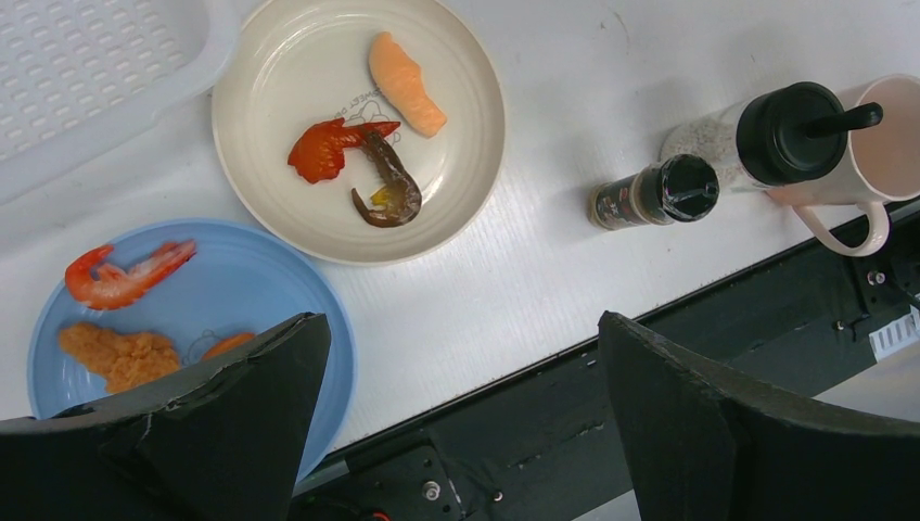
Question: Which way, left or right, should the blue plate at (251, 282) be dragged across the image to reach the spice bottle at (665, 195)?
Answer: right

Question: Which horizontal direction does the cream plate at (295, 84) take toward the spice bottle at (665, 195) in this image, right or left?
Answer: right

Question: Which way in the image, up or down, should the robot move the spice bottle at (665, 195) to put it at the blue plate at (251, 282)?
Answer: down

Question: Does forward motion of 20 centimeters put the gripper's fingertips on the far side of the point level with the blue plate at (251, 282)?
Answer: yes

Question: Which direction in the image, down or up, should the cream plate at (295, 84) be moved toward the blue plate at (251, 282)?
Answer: down

